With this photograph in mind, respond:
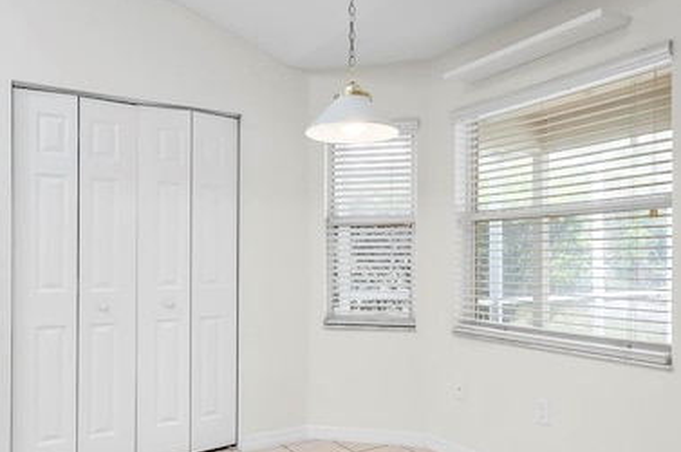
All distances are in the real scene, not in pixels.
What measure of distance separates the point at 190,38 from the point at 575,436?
3.17 m

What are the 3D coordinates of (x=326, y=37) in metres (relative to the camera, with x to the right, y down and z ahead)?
(-0.10, -1.16, 3.51)

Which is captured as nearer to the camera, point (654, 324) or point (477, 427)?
point (654, 324)

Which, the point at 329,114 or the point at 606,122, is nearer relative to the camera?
the point at 329,114

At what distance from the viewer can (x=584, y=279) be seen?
9.40ft

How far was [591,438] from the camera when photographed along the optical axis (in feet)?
8.91

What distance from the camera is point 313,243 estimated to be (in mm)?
3907

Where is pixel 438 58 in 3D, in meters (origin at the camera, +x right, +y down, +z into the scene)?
(0.64, -1.09, 3.77)

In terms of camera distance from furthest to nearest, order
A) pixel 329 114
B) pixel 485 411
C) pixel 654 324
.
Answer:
1. pixel 485 411
2. pixel 654 324
3. pixel 329 114

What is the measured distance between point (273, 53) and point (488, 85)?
144cm

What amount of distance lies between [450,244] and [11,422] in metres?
2.74

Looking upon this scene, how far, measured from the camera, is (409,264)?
12.5ft

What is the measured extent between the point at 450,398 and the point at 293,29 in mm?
2519

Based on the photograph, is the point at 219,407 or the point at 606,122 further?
the point at 219,407

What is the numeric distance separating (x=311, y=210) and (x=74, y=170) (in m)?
1.55

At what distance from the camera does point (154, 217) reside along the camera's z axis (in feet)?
11.0

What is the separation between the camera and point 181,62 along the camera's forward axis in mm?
3469

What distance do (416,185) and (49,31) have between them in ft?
7.79

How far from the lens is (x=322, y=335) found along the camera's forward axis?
12.6 ft

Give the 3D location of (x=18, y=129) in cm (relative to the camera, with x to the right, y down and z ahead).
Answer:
(-175, -52, 297)

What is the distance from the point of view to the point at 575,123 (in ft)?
9.69

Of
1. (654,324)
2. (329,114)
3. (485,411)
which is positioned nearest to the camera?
(329,114)

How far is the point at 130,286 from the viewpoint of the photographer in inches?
128
